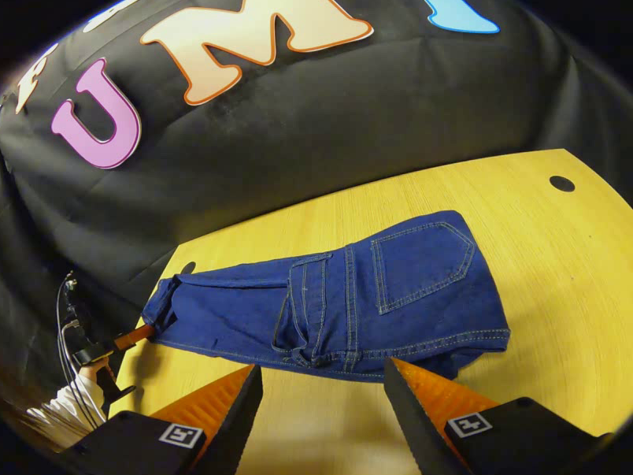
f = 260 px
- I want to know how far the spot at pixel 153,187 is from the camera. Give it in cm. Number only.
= 54.7
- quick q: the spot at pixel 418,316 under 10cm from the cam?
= no
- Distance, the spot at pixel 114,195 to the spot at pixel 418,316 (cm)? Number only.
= 78.9
